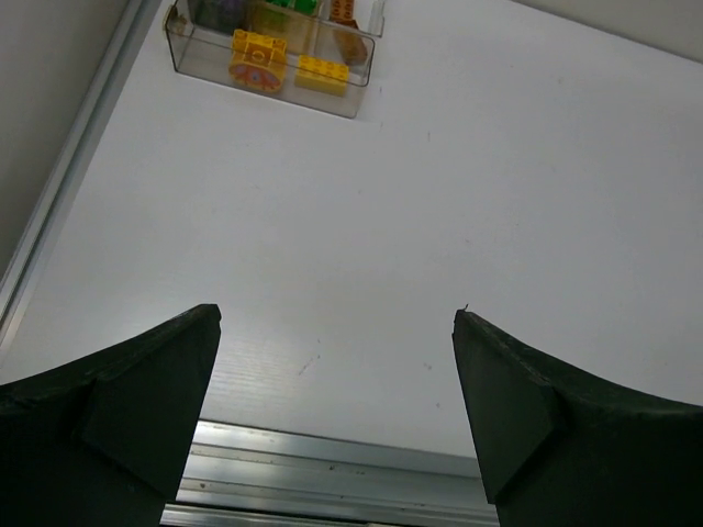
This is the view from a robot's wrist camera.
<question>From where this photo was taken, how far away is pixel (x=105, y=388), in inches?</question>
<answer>3.2</answer>
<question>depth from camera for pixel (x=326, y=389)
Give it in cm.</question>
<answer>42.4</answer>
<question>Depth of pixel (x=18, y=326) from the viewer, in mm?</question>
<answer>384</answer>
